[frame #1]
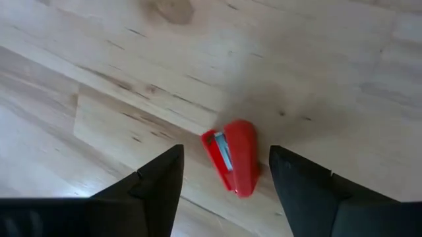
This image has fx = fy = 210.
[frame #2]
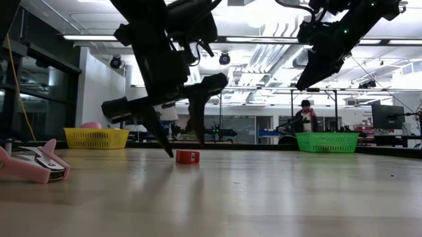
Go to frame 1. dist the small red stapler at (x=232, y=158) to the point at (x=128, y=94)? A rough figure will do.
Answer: About 3 in apart.
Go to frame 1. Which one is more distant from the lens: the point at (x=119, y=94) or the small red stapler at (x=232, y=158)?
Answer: That's the point at (x=119, y=94).
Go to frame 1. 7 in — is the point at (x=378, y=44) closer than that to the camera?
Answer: yes
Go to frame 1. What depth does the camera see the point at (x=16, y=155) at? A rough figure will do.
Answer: I'd estimate 8 in.
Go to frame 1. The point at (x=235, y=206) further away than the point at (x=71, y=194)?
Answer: no
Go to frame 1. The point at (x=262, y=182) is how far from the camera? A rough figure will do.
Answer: That's 5 in.
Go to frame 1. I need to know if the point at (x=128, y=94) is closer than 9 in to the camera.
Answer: yes
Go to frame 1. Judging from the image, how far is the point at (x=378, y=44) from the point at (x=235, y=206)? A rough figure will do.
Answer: Around 4 in, point to point.
